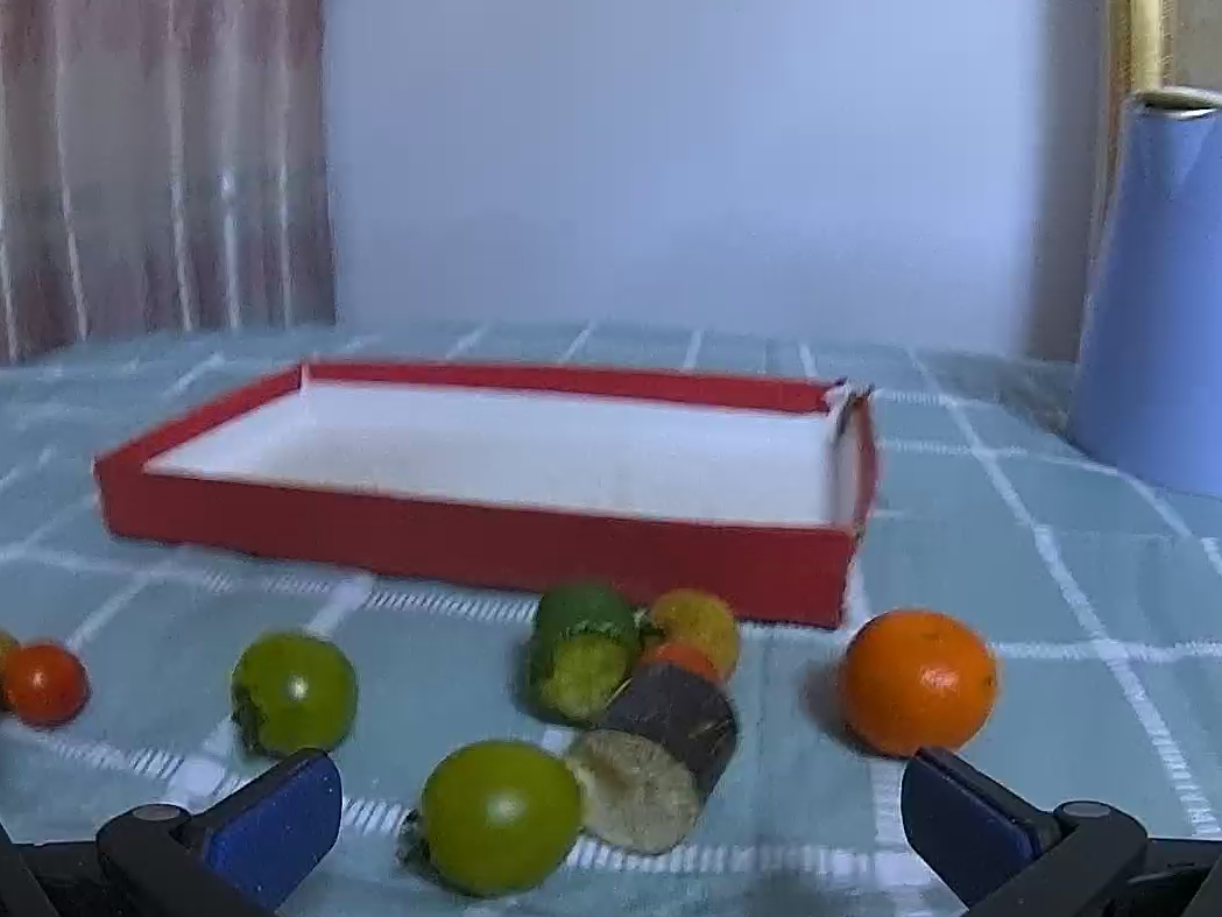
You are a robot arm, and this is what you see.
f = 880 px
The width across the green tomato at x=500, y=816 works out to 1.4 inches.
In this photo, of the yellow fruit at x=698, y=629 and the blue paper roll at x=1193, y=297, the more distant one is the blue paper roll.
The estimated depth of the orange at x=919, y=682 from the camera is 8.3 inches.
